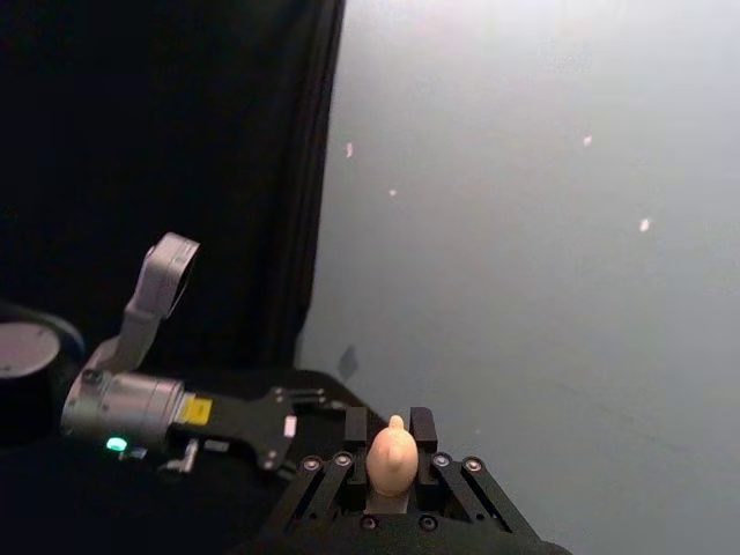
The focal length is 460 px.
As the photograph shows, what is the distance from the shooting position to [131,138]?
2.770ft

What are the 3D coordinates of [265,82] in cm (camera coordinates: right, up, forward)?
(-21.6, 41.2, 95.6)

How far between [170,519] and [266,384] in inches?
15.45

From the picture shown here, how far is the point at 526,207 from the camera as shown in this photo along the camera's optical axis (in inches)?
21.46

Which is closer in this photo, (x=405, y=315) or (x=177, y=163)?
(x=405, y=315)

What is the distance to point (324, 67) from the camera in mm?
993

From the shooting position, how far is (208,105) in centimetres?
90.5

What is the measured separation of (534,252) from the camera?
1.742 feet

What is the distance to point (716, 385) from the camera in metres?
0.370

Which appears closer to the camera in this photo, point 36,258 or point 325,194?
point 36,258

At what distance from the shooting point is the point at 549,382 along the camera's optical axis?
500mm

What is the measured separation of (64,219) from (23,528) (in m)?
0.582

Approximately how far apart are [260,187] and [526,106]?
614 mm

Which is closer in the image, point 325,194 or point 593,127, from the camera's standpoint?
point 593,127

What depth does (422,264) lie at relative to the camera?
2.314 feet

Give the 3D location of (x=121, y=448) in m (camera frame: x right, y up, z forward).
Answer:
(-0.189, -0.131, 0.347)

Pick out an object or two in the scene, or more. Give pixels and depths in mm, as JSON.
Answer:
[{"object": "knob", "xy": [393, 457], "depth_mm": 144}]

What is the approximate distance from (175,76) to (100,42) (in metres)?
0.128
